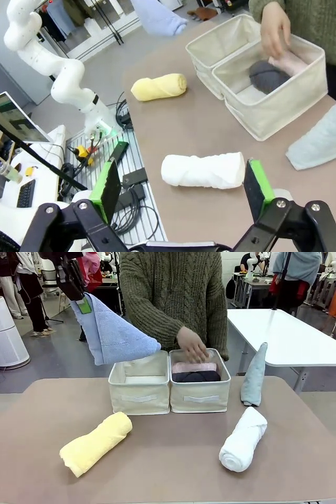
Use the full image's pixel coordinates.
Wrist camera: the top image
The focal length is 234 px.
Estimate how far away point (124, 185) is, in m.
0.887
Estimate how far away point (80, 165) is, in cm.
106.3
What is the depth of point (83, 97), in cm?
104.7
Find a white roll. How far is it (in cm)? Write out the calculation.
Location: (204, 170)
Edges: (202, 157), (203, 187)
Span in pixels = sqrt((203 - 202)**2 + (187 - 157)**2) = 30 px
Physical span ~ 7.4 cm
Distance = focal length * physical span / span in pixels = 234 * 7.4 / 30 = 57.7 cm
